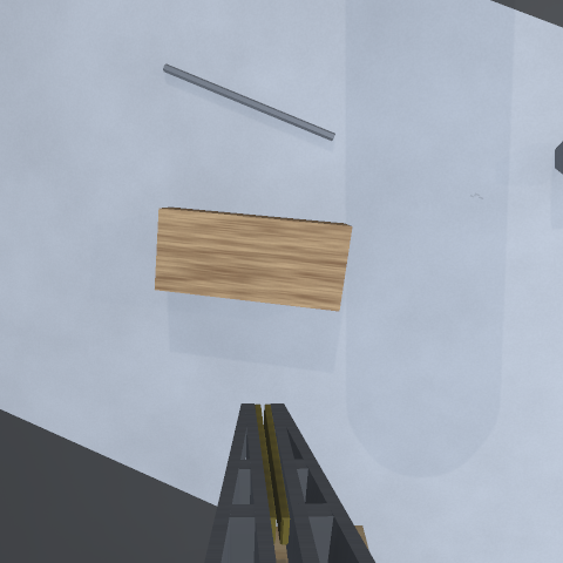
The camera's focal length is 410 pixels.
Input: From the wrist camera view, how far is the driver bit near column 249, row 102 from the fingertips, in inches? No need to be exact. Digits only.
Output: 4
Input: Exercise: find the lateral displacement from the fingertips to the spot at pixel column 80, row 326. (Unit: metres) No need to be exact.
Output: left by 0.07
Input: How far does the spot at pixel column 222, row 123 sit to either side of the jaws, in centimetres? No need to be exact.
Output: left by 1
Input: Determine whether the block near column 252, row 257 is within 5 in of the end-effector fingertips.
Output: yes
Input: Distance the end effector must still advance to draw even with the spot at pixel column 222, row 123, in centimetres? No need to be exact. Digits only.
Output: 9
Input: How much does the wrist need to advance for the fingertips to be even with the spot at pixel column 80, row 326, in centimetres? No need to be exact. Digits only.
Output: 8
